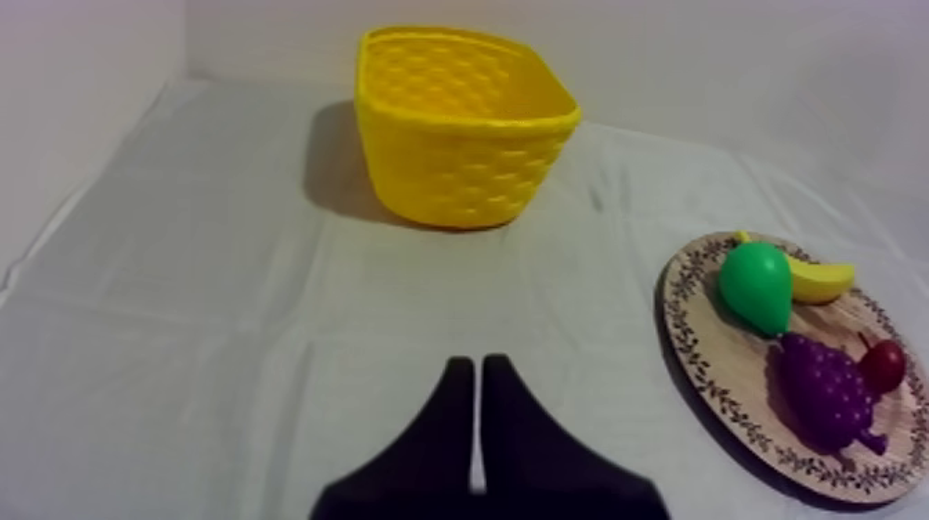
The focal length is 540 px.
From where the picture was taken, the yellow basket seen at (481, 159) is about 0.41 m away.
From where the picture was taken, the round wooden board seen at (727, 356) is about 0.40 m away.
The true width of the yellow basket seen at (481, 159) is 0.17 m.
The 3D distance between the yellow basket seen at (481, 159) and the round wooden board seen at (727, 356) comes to 0.26 m.
